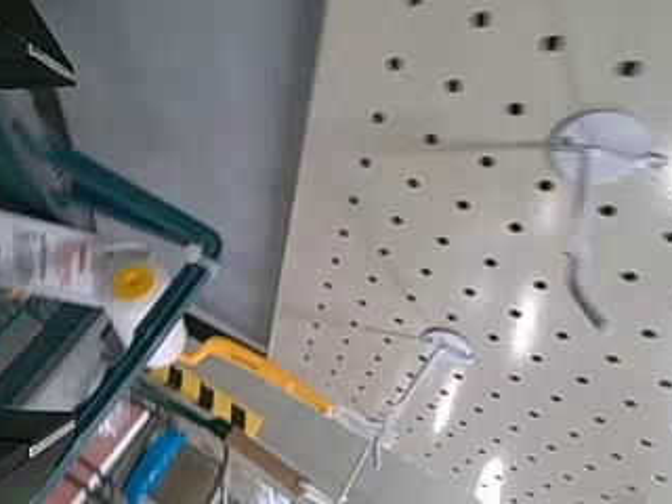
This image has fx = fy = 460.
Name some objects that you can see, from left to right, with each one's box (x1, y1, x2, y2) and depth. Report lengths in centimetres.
yellow handled tool: [181, 336, 334, 418], 31.1 cm
metal pegboard hook: [548, 111, 668, 332], 18.8 cm

